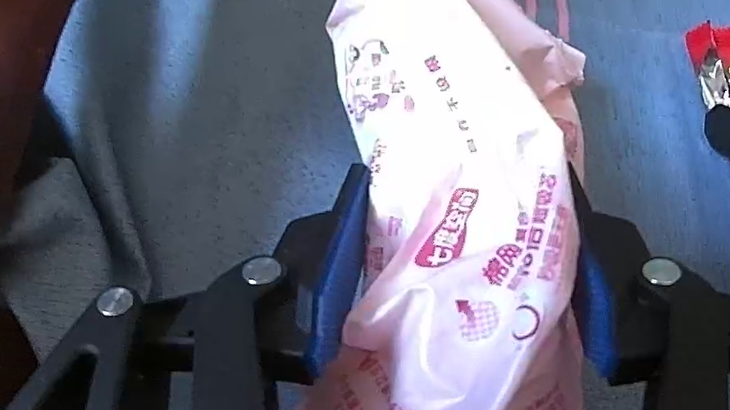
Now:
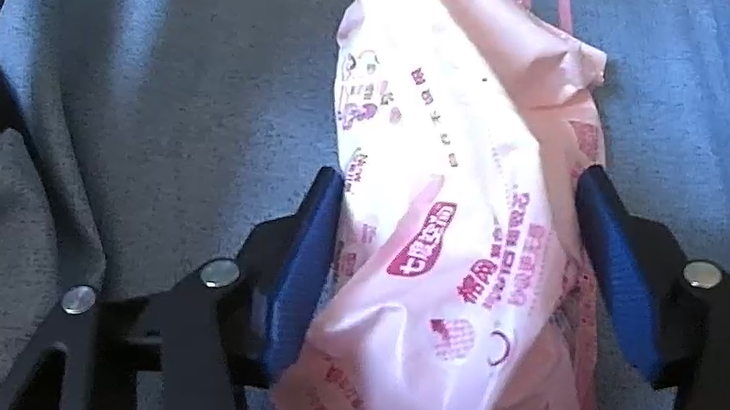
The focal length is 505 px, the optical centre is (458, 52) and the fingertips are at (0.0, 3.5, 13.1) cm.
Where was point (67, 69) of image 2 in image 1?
[110, 102]
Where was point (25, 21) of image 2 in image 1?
[72, 54]
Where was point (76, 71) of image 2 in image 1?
[118, 104]
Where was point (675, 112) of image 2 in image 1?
[660, 160]
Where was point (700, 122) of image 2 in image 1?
[682, 170]
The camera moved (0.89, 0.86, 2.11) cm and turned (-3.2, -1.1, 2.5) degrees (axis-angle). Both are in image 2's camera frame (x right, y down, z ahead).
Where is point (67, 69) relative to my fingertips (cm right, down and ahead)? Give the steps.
Match in image 1: (110, 102)
Lens distortion: too large to triangulate
Depth by eye: about 13.2 cm
Right of the camera: about -13.1 cm
Down from the camera: about 0.6 cm
Offset = (right, down, depth) - fingertips = (-13.1, 0.6, 13.2) - (0.0, 3.5, 13.1) = (-13.1, -2.9, 0.1) cm
Is that point where the fingertips would close? no
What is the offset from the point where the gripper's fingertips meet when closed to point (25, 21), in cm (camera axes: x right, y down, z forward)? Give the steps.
Match in image 1: (72, 54)
Lens distortion: too large to triangulate
Depth by eye: about 11.6 cm
Right of the camera: about -13.8 cm
Down from the camera: about -1.0 cm
Offset = (right, down, depth) - fingertips = (-13.8, -1.0, 11.6) - (0.0, 3.5, 13.1) = (-13.8, -4.5, -1.5) cm
Is that point where the fingertips would close? no
